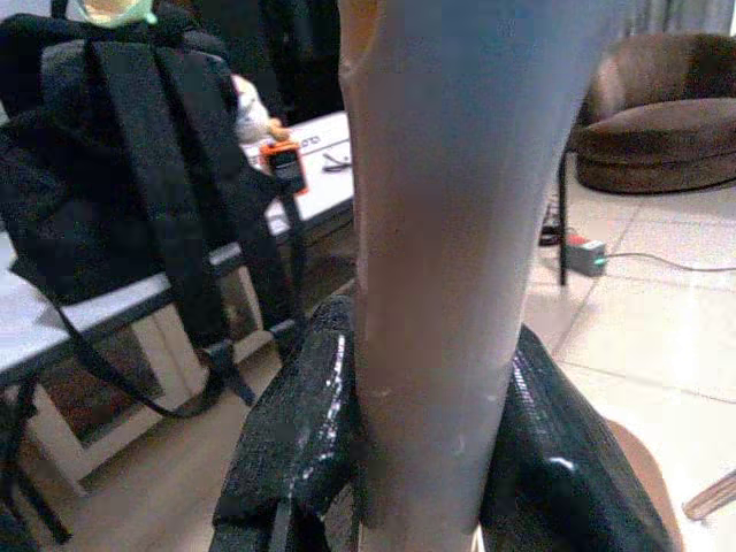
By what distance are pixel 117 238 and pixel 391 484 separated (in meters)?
0.52

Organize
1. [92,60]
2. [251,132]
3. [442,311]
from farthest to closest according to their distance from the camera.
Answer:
1. [251,132]
2. [92,60]
3. [442,311]

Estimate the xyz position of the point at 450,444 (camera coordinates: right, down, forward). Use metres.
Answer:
(0.010, 0.021, 0.060)

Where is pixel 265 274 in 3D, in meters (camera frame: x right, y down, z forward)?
(-0.115, -0.004, 0.516)

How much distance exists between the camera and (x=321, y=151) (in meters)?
1.00

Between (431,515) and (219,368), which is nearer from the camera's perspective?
(431,515)

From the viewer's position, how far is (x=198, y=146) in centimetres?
45.2

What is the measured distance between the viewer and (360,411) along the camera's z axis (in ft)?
0.21

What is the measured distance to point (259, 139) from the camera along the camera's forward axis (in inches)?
25.22

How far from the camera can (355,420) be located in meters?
0.06

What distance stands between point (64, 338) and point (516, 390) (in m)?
0.50

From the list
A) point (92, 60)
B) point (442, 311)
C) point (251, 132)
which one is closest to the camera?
point (442, 311)

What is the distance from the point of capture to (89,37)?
1.324 feet

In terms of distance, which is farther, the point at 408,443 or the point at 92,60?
the point at 92,60

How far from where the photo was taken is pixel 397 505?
0.222 feet

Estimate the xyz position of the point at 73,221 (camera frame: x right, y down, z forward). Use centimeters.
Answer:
(-30.7, -5.9, 48.4)

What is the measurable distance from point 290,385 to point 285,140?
721mm

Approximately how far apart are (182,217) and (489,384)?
1.449 feet

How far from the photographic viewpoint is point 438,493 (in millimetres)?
65

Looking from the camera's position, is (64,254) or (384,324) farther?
(64,254)

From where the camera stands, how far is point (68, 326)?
1.499 ft

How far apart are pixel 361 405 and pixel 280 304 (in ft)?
1.58

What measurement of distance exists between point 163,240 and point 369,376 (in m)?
0.43
